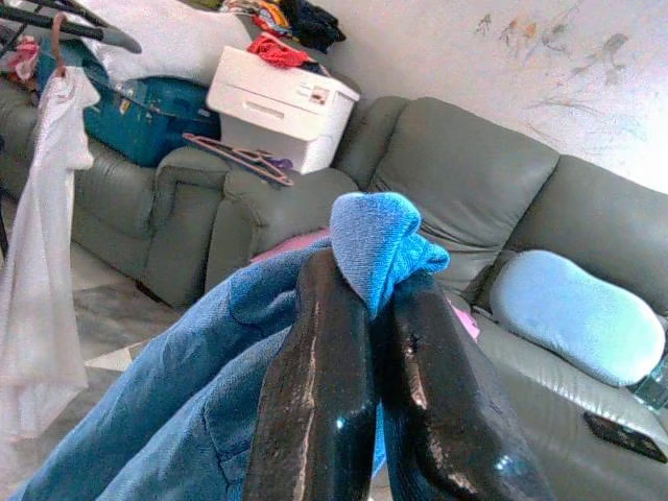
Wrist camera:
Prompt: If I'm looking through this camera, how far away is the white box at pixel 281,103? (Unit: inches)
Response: About 45.2 inches.

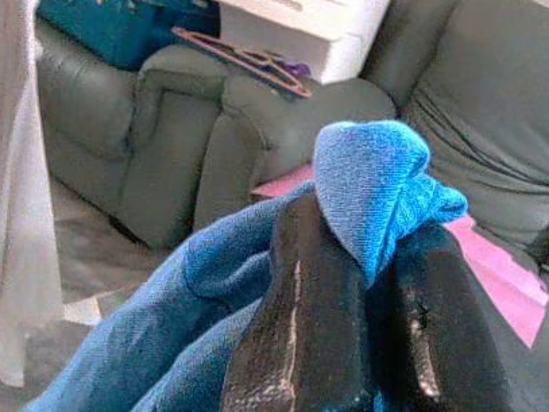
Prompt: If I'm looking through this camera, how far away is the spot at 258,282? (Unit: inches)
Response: About 4.6 inches.

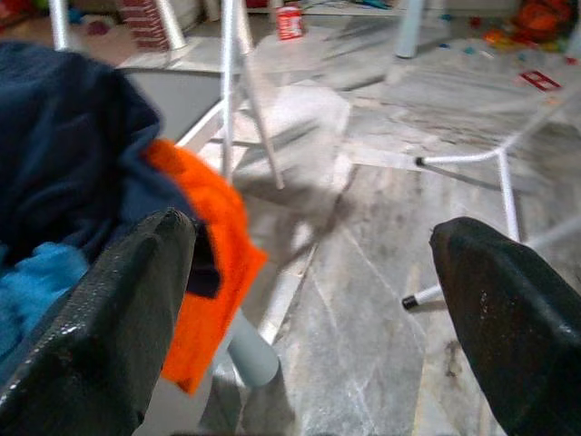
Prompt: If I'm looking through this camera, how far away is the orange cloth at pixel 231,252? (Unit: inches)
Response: About 11.1 inches.

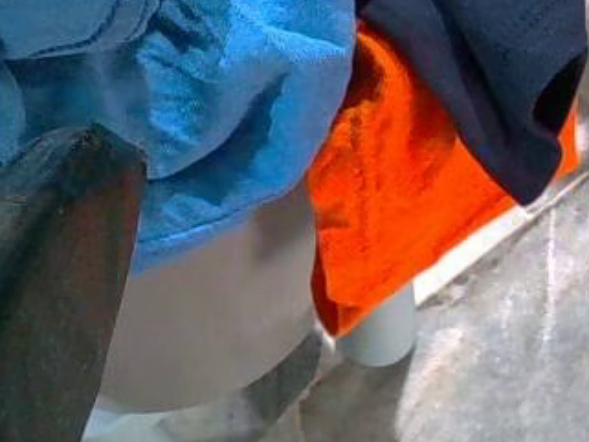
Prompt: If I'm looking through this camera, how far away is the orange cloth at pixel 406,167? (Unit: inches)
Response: About 8.4 inches.

